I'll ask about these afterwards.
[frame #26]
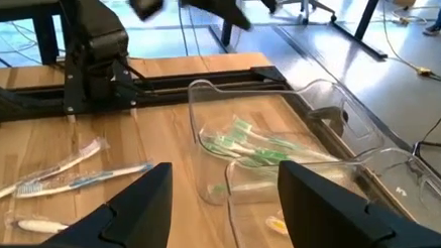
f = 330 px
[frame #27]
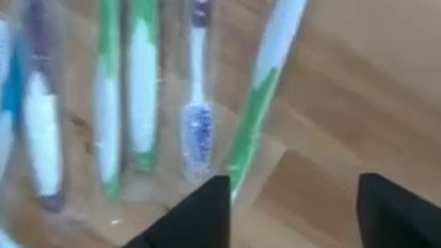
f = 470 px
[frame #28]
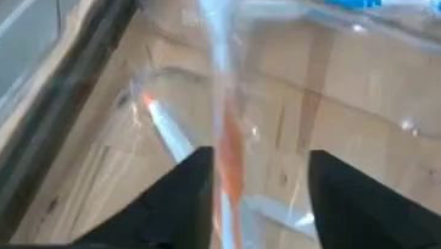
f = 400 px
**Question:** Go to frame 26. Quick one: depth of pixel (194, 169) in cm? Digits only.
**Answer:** 49.9

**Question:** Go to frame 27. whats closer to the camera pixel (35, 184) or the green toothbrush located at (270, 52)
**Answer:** green toothbrush located at (270, 52)

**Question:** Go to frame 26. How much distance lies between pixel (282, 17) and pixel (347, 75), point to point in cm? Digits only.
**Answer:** 114.0

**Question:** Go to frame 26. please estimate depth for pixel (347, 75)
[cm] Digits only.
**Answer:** 257.8

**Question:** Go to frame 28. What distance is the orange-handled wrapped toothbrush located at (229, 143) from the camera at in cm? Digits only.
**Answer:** 23.4

